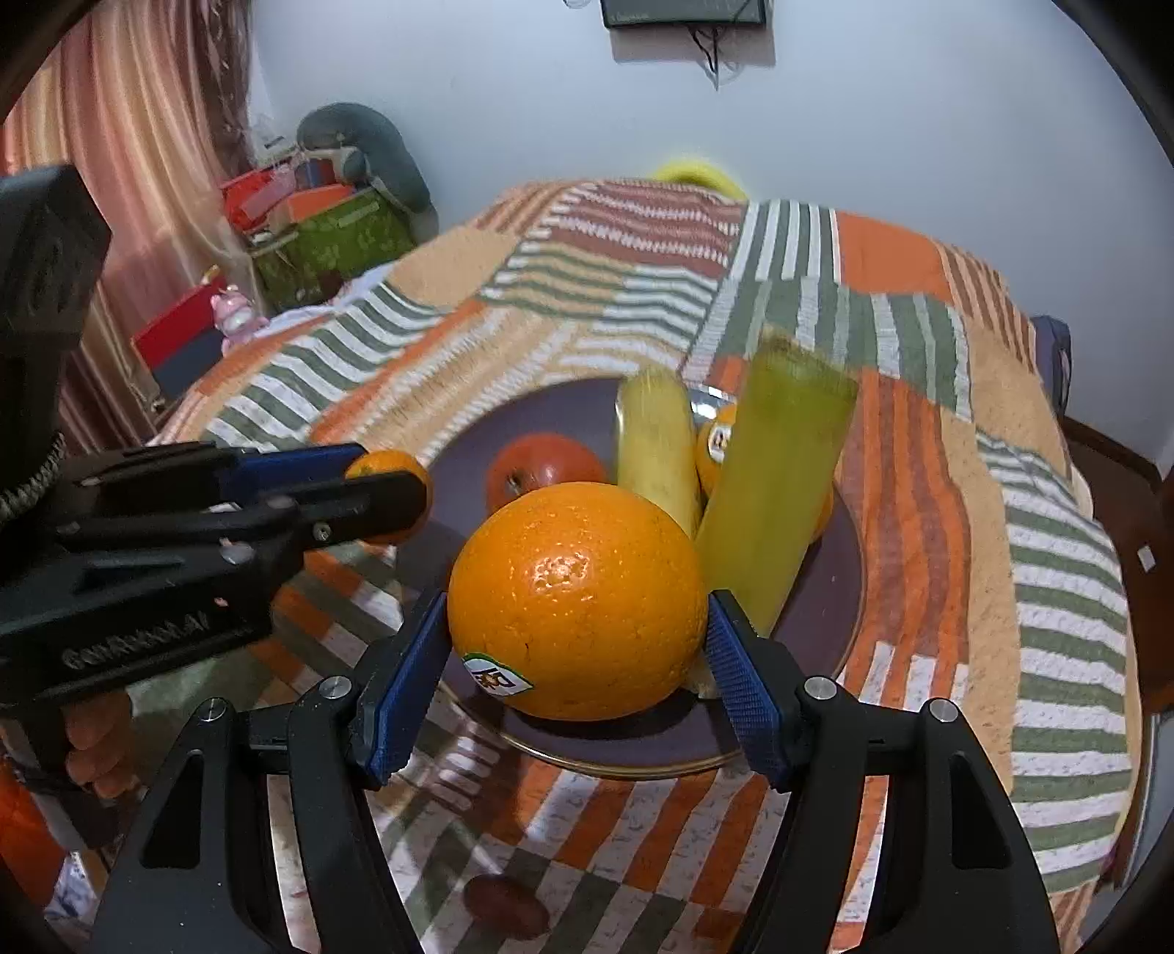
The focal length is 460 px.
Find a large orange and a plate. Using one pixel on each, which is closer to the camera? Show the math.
Large orange: pixel (577, 597), depth ~ 9.4 cm
Plate: pixel (679, 737), depth ~ 12.8 cm
Comparison: 9.4 < 12.8
Closer to the camera: large orange
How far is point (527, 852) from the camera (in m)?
0.111
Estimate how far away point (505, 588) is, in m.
0.097
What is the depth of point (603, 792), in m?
0.124
